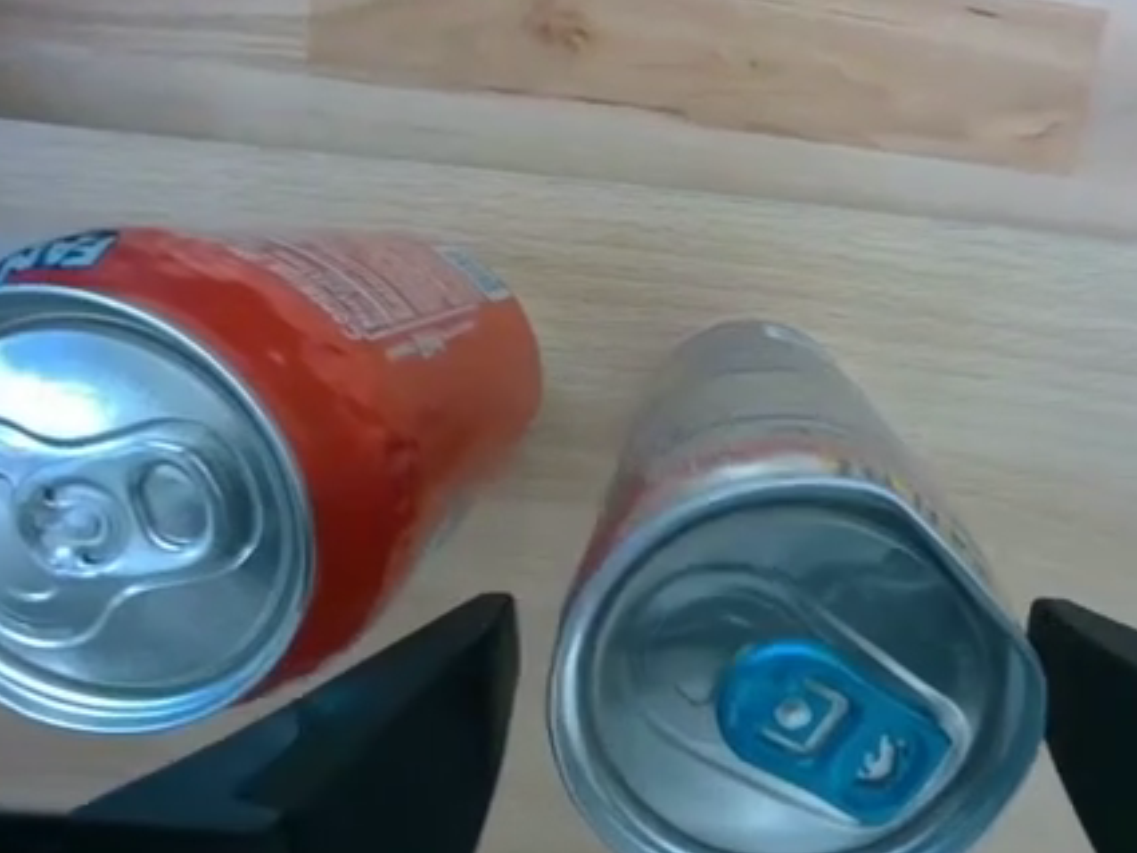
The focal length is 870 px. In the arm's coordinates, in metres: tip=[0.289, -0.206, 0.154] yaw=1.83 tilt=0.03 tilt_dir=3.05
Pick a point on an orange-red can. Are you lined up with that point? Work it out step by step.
Orange-red can: at (156, 501)
Where the gripper would land: (775, 632)
Gap right in the image ≈ -0.071 m
Gap up in the image ≈ 0.020 m
Image right, in the arm's axes = (cos(yaw), sin(yaw)) = (cos(1.83), sin(1.83)) = (-0.256, 0.967)
Image up, in the arm's axes = (-sin(yaw), cos(yaw)) = (-0.967, -0.256)
Move = gap right × image right + gap up × image up = -0.071 × (-0.256, 0.967) + 0.020 × (-0.967, -0.256) = (-0.001, -0.074) m
New position = tip + move = (0.289, -0.206) + (-0.001, -0.074) = (0.288, -0.280) m
Length of the move = √((-0.001)² + (-0.074)²) = 0.074 m
Lined up (within 0.02 m)? 0.074 ≥ 0.02, so no
